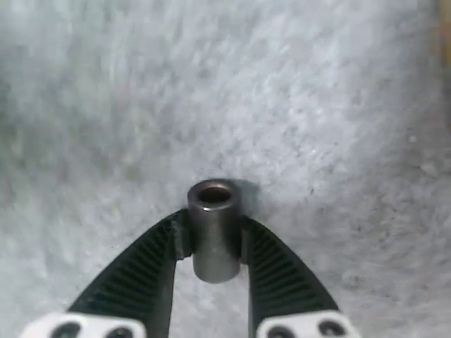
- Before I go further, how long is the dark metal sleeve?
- close to 4.0 centimeters
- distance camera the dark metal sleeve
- I'd say 10.7 centimeters.
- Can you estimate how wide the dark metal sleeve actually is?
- The dark metal sleeve: about 1.8 centimeters.
